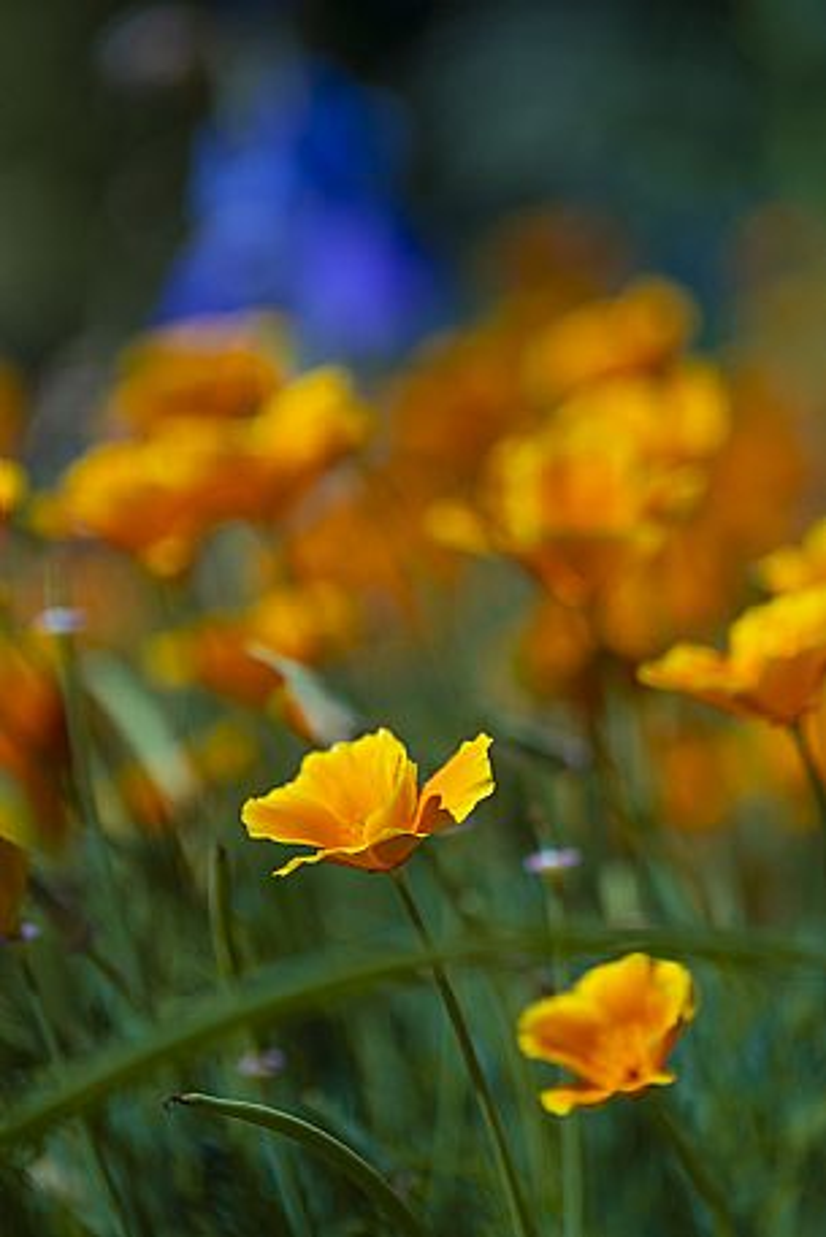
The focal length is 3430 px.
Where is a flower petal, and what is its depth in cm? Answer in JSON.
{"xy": [456, 786], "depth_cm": 73.4}
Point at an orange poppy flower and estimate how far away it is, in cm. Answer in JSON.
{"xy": [369, 802], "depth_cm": 73.9}
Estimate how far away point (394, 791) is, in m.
0.72
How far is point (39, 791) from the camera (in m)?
0.94
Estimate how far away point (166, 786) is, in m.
0.96
